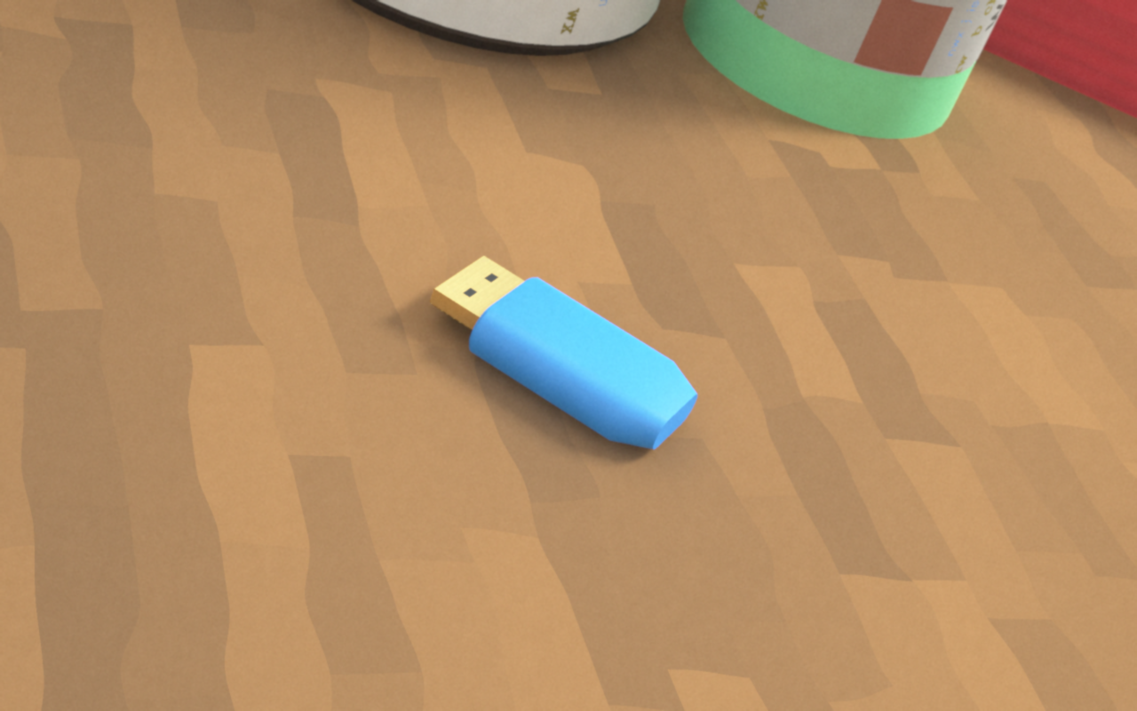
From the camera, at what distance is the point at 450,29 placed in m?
0.339

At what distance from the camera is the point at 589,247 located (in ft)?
0.995

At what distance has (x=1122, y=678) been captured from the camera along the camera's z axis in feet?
0.843

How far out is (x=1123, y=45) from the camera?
0.411 meters

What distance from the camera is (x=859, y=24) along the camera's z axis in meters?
0.352

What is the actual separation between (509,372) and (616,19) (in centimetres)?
11.2

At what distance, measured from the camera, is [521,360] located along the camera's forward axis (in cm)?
26.3

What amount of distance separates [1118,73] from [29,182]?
0.843ft

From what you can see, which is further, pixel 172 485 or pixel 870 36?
pixel 870 36

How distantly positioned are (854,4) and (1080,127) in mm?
83

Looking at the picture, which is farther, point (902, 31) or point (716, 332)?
point (902, 31)

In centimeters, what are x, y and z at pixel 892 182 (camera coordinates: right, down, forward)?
(6.4, -3.4, 35.5)

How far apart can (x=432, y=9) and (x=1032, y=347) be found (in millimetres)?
127

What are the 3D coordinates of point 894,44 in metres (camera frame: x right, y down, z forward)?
(0.064, -0.062, 0.354)

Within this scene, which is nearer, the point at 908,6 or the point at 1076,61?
the point at 908,6

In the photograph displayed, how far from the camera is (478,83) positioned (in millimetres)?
336

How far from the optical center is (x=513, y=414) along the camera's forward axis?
26.2cm
